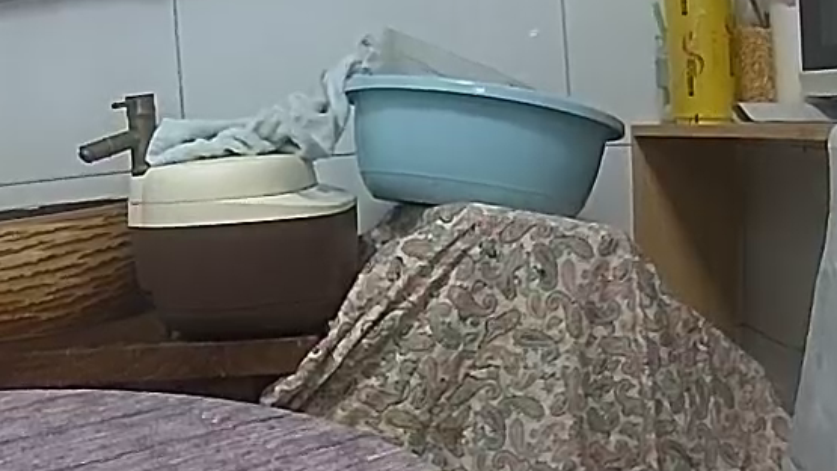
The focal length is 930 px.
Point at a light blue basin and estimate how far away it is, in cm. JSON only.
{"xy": [430, 138], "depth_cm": 103.4}
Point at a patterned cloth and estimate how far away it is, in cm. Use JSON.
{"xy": [522, 349], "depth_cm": 96.7}
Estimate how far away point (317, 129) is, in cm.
105.0
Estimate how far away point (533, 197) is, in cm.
103.8
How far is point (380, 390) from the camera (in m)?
0.98
